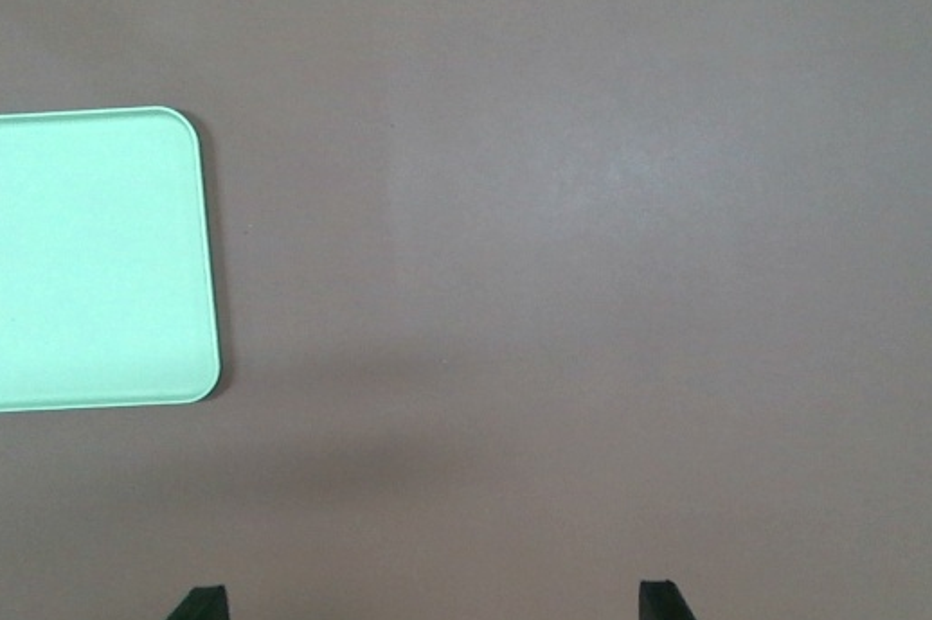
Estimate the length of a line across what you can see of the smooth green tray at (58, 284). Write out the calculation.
Physical size ≈ 26.5 cm
Edges: (47, 114), (61, 407)
Size in pixels = √((61 - 47)² + (407 - 114)²) = 293 px
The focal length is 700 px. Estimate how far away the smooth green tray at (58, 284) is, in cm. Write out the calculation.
Distance from the camera = focal length × physical size / size in pixels = 700 × 26.5 / 293 = 63.3 cm
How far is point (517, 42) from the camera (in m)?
0.60
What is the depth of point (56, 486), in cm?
65.7
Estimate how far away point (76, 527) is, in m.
0.66
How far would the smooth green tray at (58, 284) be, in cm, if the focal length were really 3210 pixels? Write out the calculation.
Distance from the camera = focal length × physical size / size in pixels = 3210 × 26.5 / 293 = 290.3 cm
